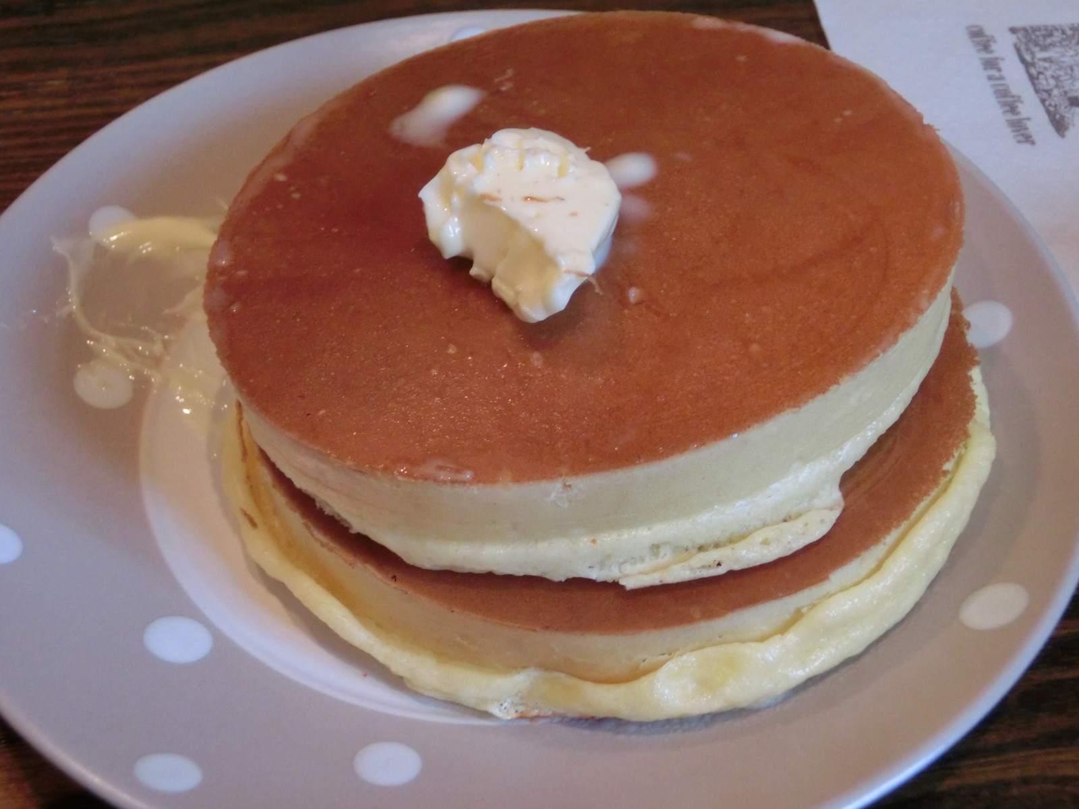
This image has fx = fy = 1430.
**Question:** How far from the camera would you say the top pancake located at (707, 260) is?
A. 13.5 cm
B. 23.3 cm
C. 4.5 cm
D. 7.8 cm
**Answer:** B

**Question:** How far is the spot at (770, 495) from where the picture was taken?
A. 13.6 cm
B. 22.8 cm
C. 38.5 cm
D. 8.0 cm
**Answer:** B

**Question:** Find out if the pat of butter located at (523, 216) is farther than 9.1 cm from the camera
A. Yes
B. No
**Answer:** A

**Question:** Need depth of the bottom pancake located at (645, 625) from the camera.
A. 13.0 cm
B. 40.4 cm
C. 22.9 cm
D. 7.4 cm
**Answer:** C

